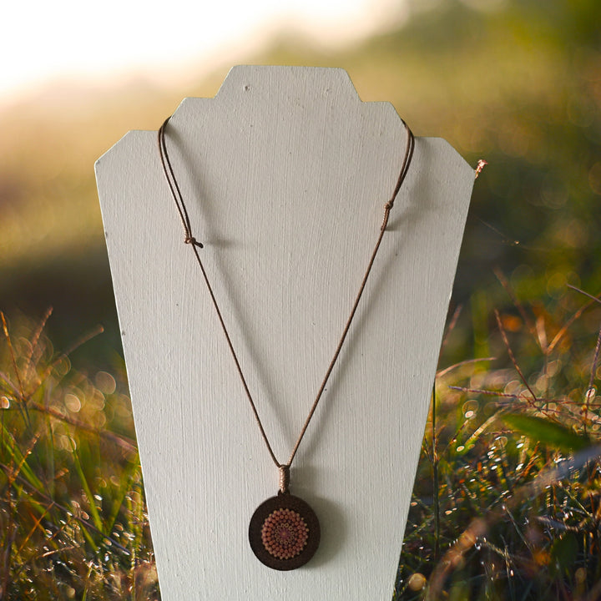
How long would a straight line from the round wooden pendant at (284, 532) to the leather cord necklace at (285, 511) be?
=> 0.5 inches
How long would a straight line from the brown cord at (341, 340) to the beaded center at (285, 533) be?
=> 4.6 inches
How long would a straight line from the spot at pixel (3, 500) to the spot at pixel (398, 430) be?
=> 12.4 inches
